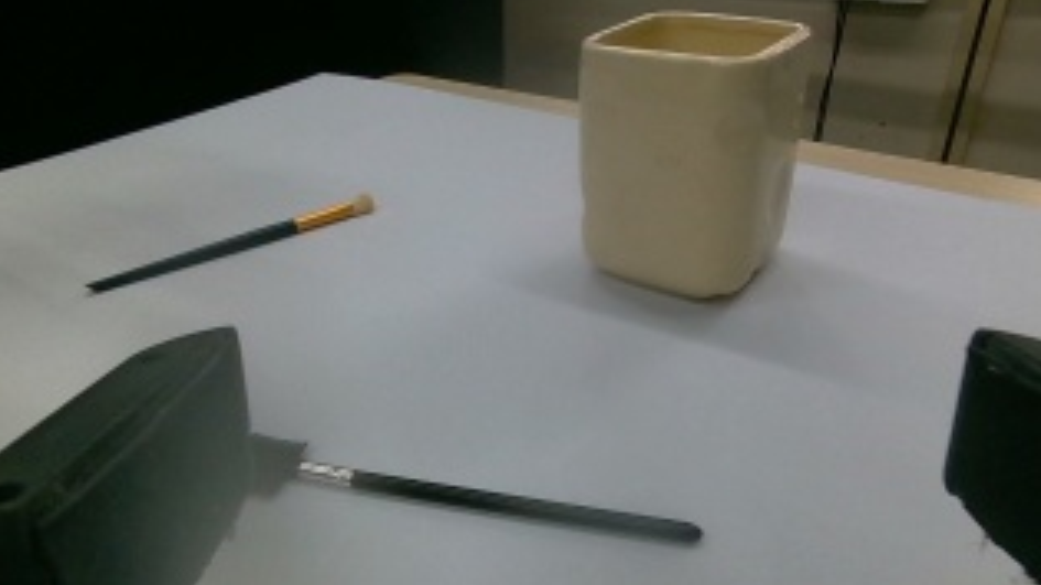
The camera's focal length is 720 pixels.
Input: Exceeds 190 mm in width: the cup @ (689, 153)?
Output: No
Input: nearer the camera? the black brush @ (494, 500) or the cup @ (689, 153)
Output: The black brush
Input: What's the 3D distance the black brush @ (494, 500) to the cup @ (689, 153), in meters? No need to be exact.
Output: ~0.16 m
